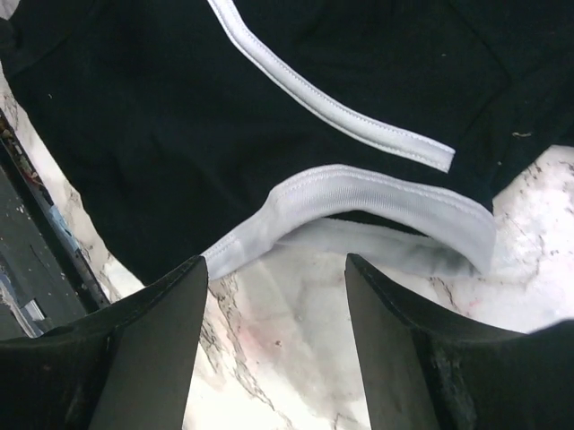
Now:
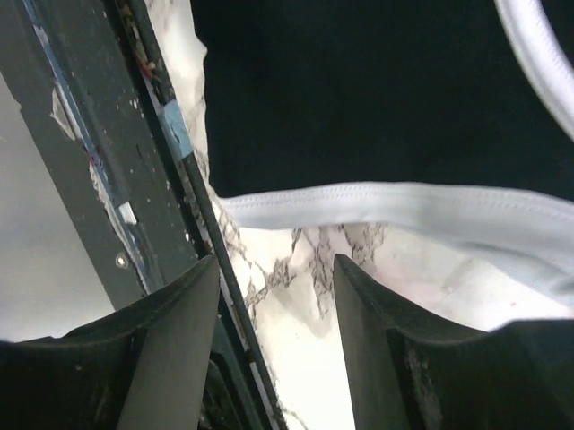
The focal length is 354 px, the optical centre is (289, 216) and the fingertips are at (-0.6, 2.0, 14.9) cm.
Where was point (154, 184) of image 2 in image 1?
[52, 278]
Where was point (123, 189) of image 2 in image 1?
[26, 288]
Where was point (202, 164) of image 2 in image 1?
[84, 251]
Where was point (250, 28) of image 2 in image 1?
[84, 135]
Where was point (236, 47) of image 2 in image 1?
[78, 151]
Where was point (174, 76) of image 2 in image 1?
[47, 181]
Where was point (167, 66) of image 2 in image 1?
[39, 174]
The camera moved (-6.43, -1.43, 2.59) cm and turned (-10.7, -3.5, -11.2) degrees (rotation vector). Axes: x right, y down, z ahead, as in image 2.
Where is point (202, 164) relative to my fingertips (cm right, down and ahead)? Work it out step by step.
In image 1: (84, 251)
Lens distortion: small
With the camera's turn undone = (84, 251) rotated by (10.7, 3.5, 11.2) degrees = (114, 147)
Shift in x = 114 - 202 = -88 px
Pixels from centre = 114 - 289 = -175 px
Depth = (focal length * move right - pixels from centre * move ahead) / shift = (354 * (-6.43) - (-175) * 2.59) / (-88) = (-2276.22 - (-453.25)) / (-88) = -1822.97 / (-88) = 20.7 cm
Right of the camera = (x - centre x) * depth / focal length = (202 - 289) * 20.7 / 354 = -5.1 cm
Down from the camera = (y - centre y) * depth / focal length = (164 - 216) * 20.7 / 354 = -3.0 cm
Offset = (right, down, depth) - fingertips = (-5.1, -3.0, 20.7) - (-0.6, 2.0, 14.9) = (-4.5, -5.0, 5.8) cm
Is that point where the fingertips would close? no
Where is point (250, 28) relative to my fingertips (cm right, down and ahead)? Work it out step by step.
In image 1: (84, 135)
Lens distortion: small
With the camera's turn undone = (84, 135) rotated by (10.7, 3.5, 11.2) degrees = (125, 27)
Shift in x = 125 - 250 = -125 px
Pixels from centre = 125 - 289 = -164 px
Depth = (focal length * move right - pixels from centre * move ahead) / shift = (354 * (-6.43) - (-164) * 2.59) / (-125) = (-2276.22 - (-424.76)) / (-125) = -1851.46 / (-125) = 14.8 cm
Right of the camera = (x - centre x) * depth / focal length = (250 - 289) * 14.8 / 354 = -1.6 cm
Down from the camera = (y - centre y) * depth / focal length = (28 - 216) * 14.8 / 354 = -7.9 cm
Offset = (right, down, depth) - fingertips = (-1.6, -7.9, 14.8) - (-0.6, 2.0, 14.9) = (-1.0, -9.9, -0.1) cm
Is that point where the fingertips would close? no
